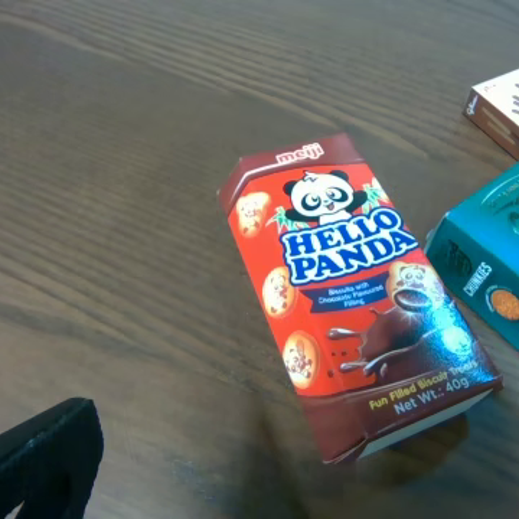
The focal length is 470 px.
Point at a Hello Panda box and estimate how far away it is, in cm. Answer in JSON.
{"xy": [387, 362], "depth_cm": 17.2}
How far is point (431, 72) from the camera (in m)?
0.353
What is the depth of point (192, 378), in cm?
20.2
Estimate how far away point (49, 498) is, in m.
0.082
